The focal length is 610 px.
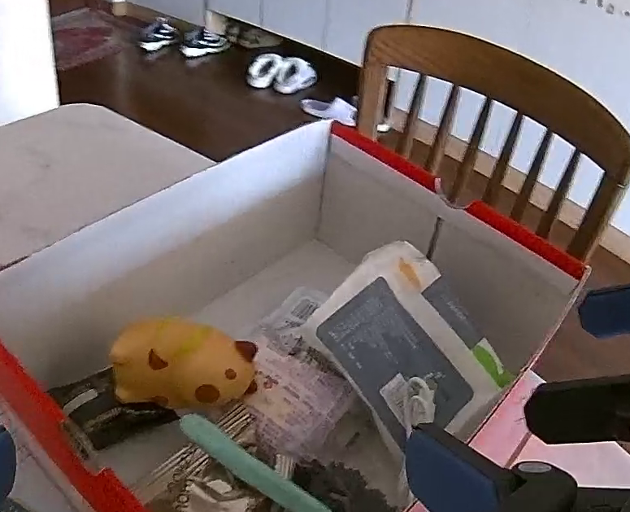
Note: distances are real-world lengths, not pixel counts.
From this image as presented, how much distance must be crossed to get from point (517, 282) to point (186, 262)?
0.209 meters

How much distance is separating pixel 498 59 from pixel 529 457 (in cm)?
63.4

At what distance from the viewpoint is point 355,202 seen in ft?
1.455

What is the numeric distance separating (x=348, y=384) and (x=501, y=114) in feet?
5.534

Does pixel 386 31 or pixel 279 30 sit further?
pixel 279 30

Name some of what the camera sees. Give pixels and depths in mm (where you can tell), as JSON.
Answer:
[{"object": "teal pen-shaped stick", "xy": [259, 471], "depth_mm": 273}, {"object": "white cable", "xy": [417, 403]}, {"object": "pink wrapper", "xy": [296, 394], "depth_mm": 323}, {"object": "red-and-white cardboard box", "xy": [186, 239], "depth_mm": 371}, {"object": "yellow spotted animal toy", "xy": [178, 363], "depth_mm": 298}]

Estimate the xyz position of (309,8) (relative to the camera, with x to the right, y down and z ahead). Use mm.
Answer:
(3, -936, 2206)

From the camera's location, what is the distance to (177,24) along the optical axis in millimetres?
2674

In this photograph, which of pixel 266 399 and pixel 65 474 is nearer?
pixel 65 474

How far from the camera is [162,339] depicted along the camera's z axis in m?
0.302

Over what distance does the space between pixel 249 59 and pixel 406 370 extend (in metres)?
2.406

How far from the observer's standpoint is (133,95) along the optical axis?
2224 mm

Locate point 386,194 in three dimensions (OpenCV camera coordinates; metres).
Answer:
(0.049, -0.042, 0.419)

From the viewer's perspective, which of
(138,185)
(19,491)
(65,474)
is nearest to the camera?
(65,474)

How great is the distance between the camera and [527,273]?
367 mm

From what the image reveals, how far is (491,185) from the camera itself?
939mm

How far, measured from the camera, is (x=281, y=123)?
2166 mm

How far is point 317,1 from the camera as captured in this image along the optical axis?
7.094 feet
